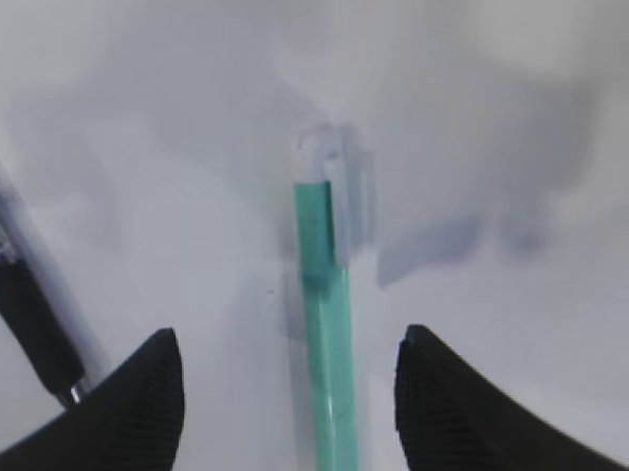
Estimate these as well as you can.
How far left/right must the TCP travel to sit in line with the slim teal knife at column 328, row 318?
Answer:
1.2cm right.
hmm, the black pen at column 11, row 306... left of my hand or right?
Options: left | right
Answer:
left
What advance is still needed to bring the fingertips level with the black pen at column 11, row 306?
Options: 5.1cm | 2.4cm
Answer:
2.4cm
